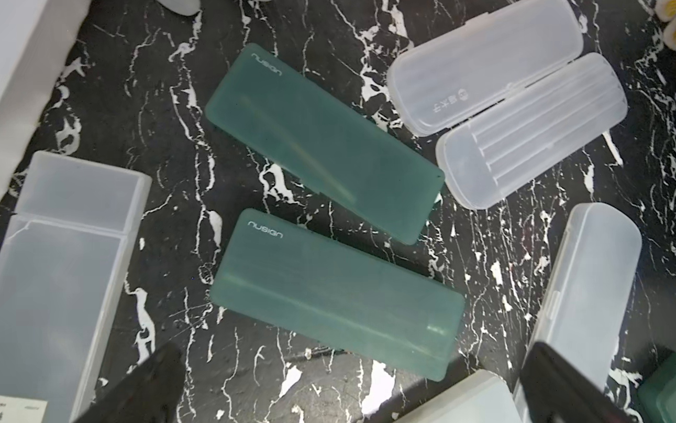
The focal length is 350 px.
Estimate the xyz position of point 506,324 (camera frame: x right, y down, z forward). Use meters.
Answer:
(0.159, 0.097, 0.336)

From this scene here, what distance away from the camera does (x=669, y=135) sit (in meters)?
0.37

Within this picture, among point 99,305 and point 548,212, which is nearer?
point 99,305

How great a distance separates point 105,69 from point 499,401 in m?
0.41

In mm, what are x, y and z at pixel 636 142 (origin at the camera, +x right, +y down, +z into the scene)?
(332, -72, 365)

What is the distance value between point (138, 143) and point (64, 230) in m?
0.07

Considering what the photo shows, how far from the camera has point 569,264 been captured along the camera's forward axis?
1.081 feet

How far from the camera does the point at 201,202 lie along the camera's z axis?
0.946 ft

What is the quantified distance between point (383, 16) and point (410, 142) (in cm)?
11.7

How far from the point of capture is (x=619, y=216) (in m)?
0.34

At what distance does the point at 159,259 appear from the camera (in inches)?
11.16

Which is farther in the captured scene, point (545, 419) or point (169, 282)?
point (169, 282)

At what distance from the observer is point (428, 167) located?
0.967 feet

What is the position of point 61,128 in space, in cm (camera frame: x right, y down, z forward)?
(-20.8, -6.0, 27.2)

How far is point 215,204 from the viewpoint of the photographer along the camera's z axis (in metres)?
0.29

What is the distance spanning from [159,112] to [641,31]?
52.0 centimetres

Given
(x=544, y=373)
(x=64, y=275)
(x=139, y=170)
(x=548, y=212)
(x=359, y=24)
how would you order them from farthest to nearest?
(x=548, y=212) → (x=359, y=24) → (x=139, y=170) → (x=64, y=275) → (x=544, y=373)

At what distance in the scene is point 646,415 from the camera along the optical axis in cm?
35.9

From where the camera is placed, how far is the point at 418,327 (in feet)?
0.96

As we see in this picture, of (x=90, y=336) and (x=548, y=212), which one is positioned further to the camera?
(x=548, y=212)

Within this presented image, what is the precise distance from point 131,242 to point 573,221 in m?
0.39

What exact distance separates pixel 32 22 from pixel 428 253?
0.32 m

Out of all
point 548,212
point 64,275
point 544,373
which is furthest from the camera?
point 548,212
